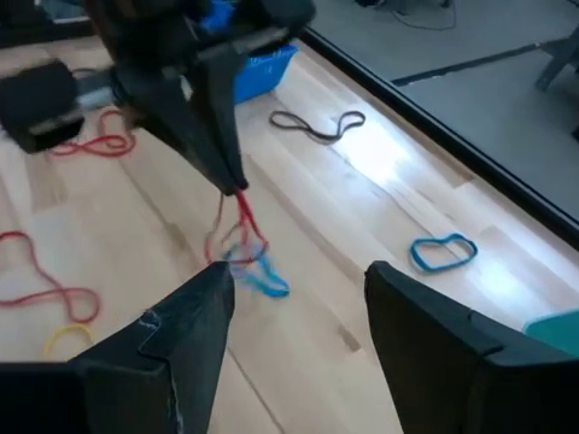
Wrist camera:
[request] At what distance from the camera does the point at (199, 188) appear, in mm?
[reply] 374 millimetres
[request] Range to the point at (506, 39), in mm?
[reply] 3114 millimetres
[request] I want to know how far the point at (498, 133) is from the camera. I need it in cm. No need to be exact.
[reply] 221 centimetres
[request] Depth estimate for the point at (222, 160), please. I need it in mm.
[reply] 227 millimetres
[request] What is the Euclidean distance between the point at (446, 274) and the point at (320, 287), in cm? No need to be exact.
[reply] 12 centimetres
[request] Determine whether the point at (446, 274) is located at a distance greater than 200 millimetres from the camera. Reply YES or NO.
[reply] YES
